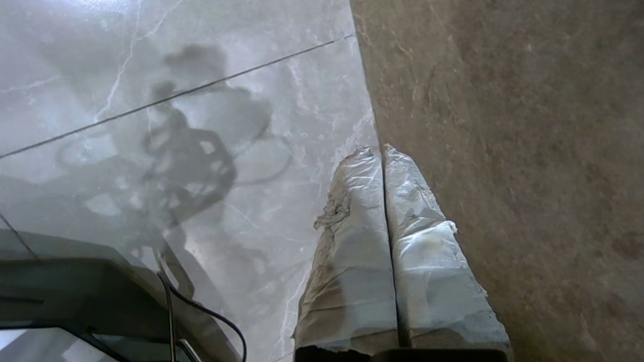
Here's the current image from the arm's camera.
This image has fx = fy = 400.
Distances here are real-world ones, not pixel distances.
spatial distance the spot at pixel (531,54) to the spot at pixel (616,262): 214 mm
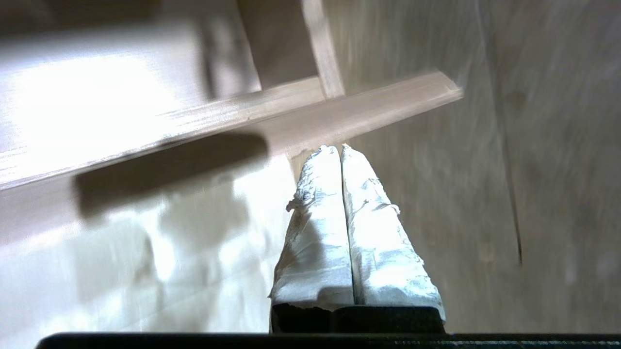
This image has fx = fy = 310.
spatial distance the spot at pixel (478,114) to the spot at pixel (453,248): 148 mm
